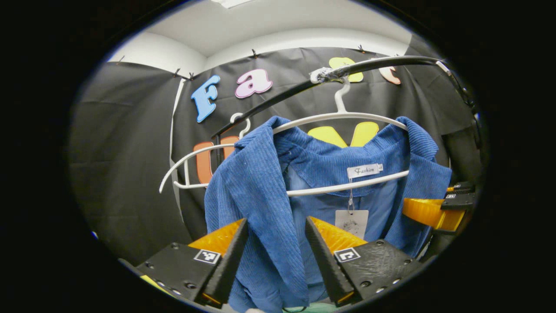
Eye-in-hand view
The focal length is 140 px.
The camera depth at the spot at pixel x=265, y=108 is 0.240 meters.
The spot at pixel x=177, y=222 is at a depth of 0.581 meters.
A straight line from the spot at pixel x=177, y=222 to the spot at pixel x=191, y=94 would be 0.935 meters long.
Measured from the camera, the closer of the spot at pixel x=238, y=228 and the spot at pixel x=235, y=61 is the spot at pixel x=238, y=228.
The estimated distance from the spot at pixel x=238, y=228 to the spot at pixel x=223, y=129 is 0.326 meters.
The 3D distance between the spot at pixel x=250, y=105 and the spot at pixel x=235, y=61 comes to 0.453 meters.
The spot at pixel x=191, y=94 is at a depth of 0.703 meters.
The front-to-back separation from the spot at pixel x=223, y=129 back to the spot at pixel x=250, y=105 is 0.269 meters.
